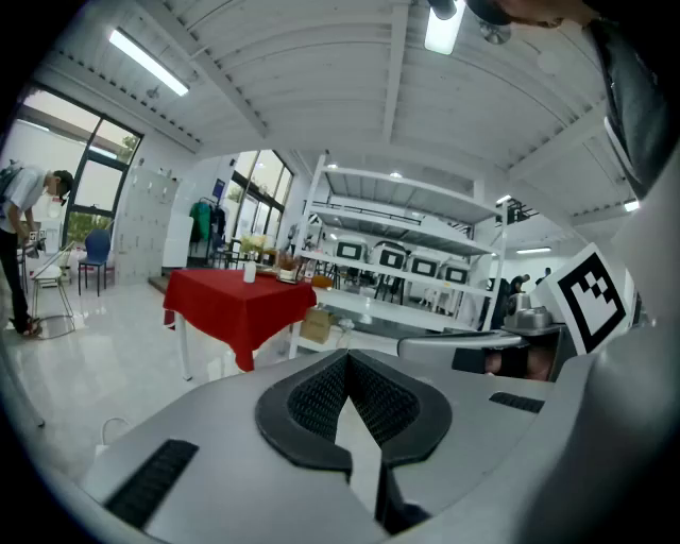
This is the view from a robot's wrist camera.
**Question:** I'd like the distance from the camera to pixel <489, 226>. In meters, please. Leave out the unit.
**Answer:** 1.54

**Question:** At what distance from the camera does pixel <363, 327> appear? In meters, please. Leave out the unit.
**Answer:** 2.04

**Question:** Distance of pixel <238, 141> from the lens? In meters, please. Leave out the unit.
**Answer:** 2.05

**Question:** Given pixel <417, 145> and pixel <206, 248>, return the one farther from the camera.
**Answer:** pixel <206, 248>

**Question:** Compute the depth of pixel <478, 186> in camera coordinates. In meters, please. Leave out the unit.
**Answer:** 1.72

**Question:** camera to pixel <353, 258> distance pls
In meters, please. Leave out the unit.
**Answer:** 1.48

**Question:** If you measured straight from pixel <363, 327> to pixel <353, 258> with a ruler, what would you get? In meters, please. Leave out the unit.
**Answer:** 1.05

